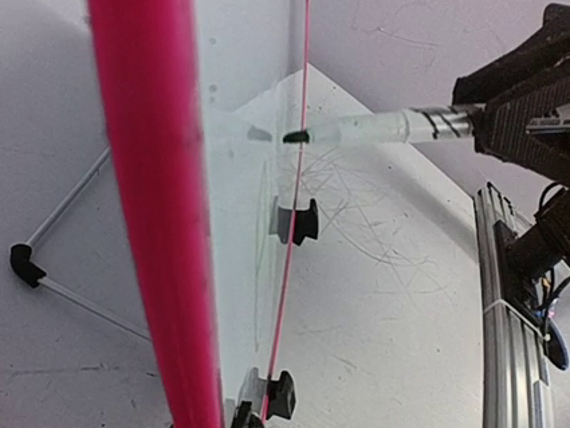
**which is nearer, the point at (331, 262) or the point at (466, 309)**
the point at (331, 262)

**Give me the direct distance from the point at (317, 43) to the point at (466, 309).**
around 46.8 cm

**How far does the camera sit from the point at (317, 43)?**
around 70.4 cm

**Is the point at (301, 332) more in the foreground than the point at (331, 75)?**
yep

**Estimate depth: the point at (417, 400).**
around 32.7 cm

